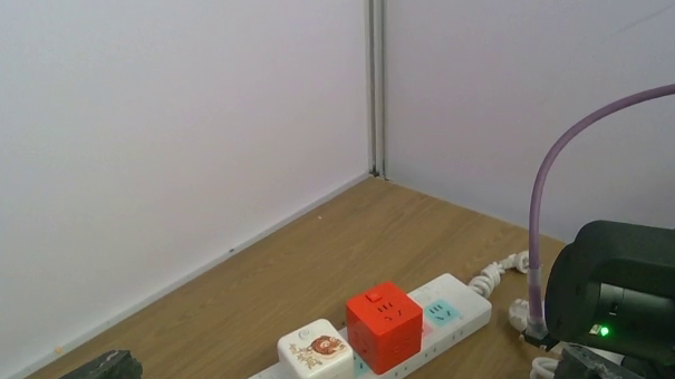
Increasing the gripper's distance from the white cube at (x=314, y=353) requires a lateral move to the right.
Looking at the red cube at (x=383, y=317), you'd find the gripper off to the left in this shot.
